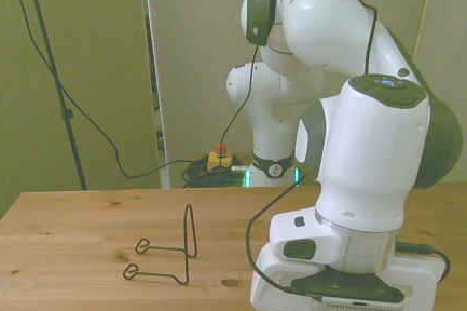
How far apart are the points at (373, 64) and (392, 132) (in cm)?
24.8
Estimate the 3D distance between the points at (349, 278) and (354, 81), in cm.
19.1
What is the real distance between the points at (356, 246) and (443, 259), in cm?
11.5
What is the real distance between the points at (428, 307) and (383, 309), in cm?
4.6
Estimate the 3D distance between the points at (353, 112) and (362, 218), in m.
0.10
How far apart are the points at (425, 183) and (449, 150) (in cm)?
4.3
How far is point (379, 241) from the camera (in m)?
0.40
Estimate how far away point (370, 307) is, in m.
0.46
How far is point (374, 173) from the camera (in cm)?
36.7
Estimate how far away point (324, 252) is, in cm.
41.3
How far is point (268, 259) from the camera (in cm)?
43.9
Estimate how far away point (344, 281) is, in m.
0.45
